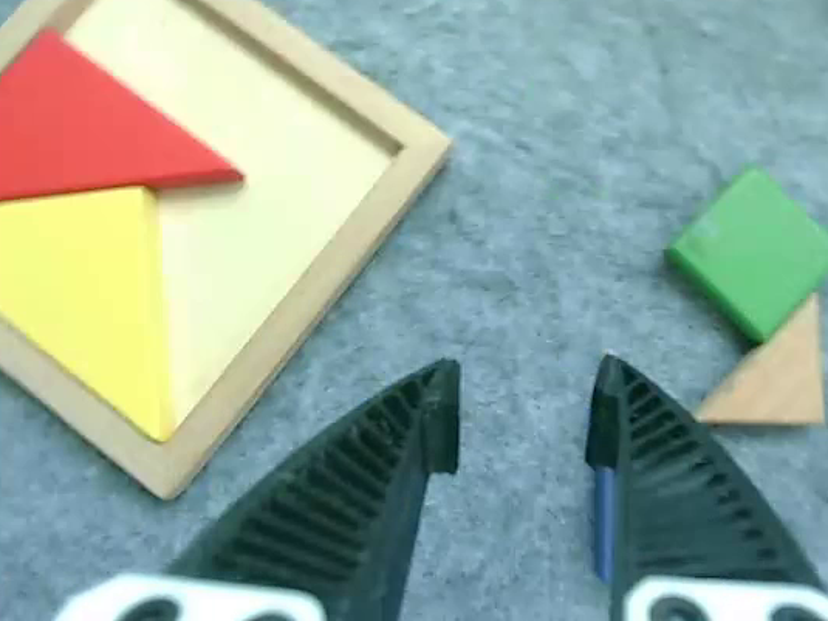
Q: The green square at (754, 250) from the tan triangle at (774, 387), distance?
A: ~3.7 cm.
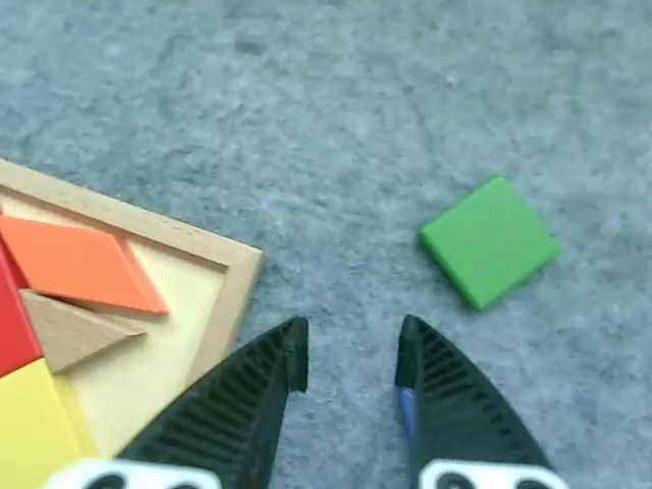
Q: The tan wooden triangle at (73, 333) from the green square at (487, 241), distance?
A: ~15.1 cm.
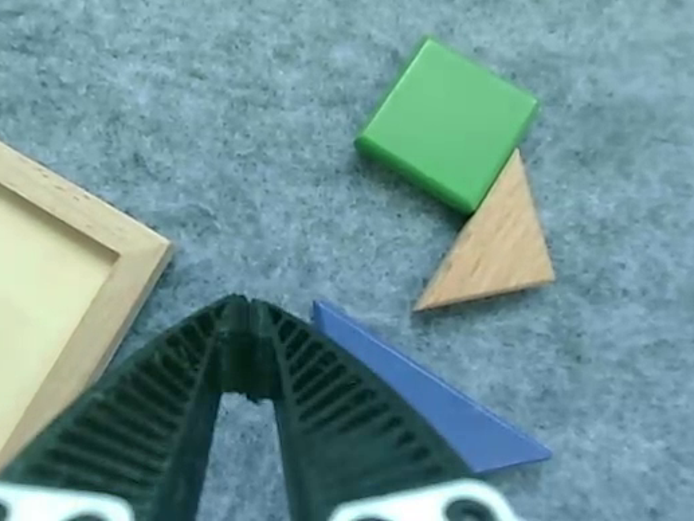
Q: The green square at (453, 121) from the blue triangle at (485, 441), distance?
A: ~7.8 cm.
